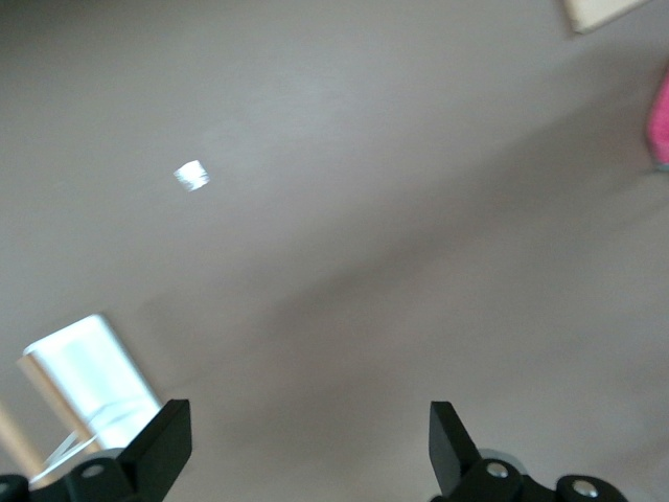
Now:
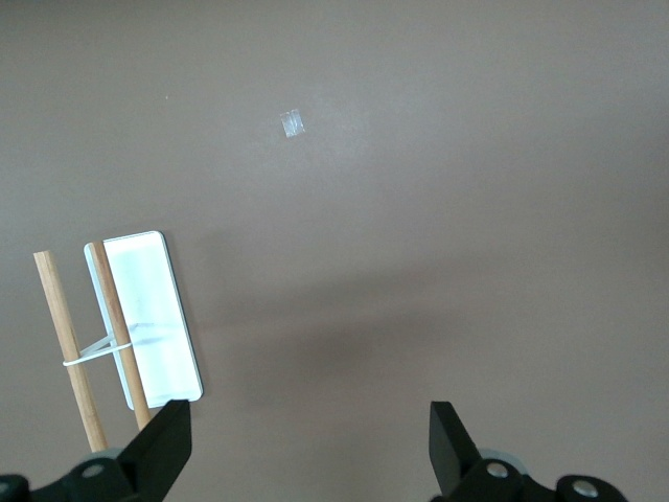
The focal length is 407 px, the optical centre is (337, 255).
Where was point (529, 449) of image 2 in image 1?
[503, 410]
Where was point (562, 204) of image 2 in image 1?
[474, 182]
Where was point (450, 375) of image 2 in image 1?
[412, 368]
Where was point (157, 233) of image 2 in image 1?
[95, 316]
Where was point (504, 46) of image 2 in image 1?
[376, 46]
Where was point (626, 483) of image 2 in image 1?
[595, 414]
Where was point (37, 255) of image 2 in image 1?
out of view
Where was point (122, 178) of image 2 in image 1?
[42, 273]
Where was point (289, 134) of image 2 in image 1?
[191, 188]
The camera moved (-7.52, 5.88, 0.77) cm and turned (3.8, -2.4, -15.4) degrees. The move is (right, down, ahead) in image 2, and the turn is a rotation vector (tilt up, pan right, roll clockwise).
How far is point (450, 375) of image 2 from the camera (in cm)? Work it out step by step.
Same point in image 1: (412, 368)
Lens distortion: small
Corrected for the turn = (412, 368) rotated by (-3.8, 2.4, 15.4) degrees = (394, 417)
Parallax in x = 394 − 450 = -56 px
Pixels from centre = 394 − 337 = 57 px
Depth = (focal length × move right − pixels from centre × move ahead) / parallax = (407 × (-7.52) − 57 × 0.77) / (-56) = (-3060.64 − 43.89) / (-56) = -3104.53 / (-56) = 55.4 cm
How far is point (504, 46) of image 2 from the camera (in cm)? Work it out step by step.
Same point in image 1: (376, 46)
Lens distortion: small
Corrected for the turn = (376, 46) rotated by (-3.8, 2.4, 15.4) degrees = (441, 97)
Parallax in x = 441 − 504 = -63 px
Pixels from centre = 441 − 337 = 104 px
Depth = (focal length × move right − pixels from centre × move ahead) / parallax = (407 × (-7.52) − 104 × 0.77) / (-63) = (-3060.64 − 80.08) / (-63) = -3140.72 / (-63) = 49.9 cm
